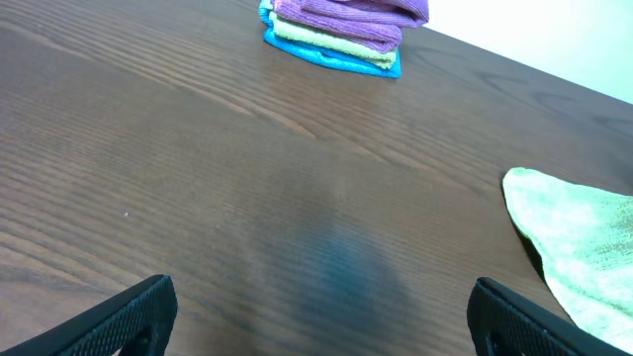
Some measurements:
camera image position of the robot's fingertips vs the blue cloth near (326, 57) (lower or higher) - lower
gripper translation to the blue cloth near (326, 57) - right by 0.9 centimetres, up by 3.3 centimetres, forward by 33.2 centimetres
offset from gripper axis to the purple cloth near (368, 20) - right by 5.4 centimetres, up by 7.4 centimetres
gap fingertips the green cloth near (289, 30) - 33.0 centimetres
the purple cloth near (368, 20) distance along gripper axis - 32.1 centimetres
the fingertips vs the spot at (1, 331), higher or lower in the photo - higher
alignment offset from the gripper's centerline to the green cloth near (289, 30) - left by 3.3 centimetres, up by 6.4 centimetres
